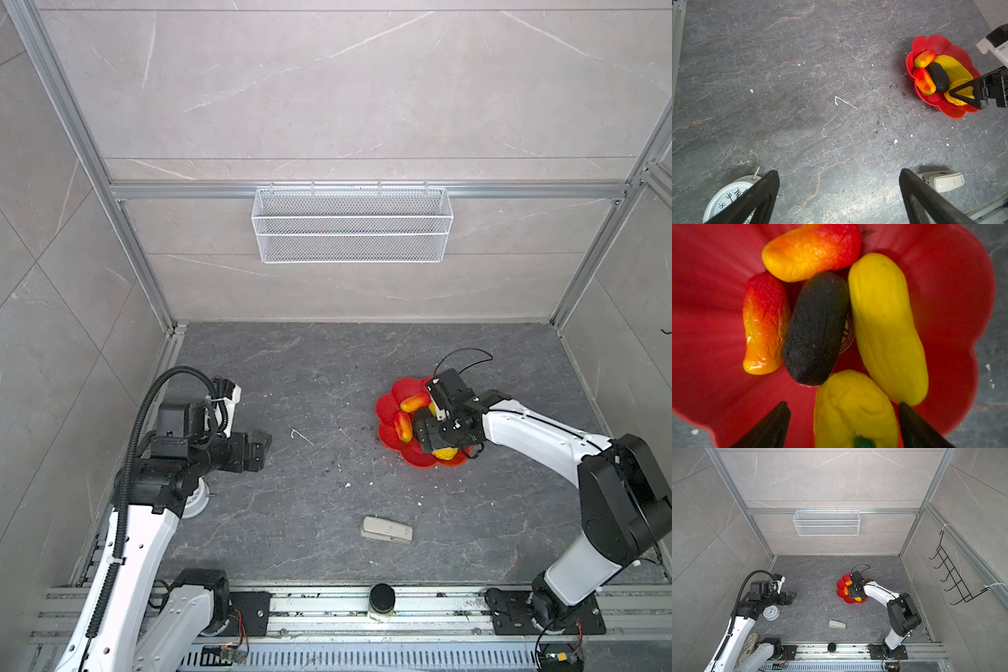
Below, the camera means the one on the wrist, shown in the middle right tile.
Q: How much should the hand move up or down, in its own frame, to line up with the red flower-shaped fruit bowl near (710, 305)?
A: Up by 2.4 in
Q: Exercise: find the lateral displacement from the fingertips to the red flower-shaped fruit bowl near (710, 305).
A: Left by 4.4 in
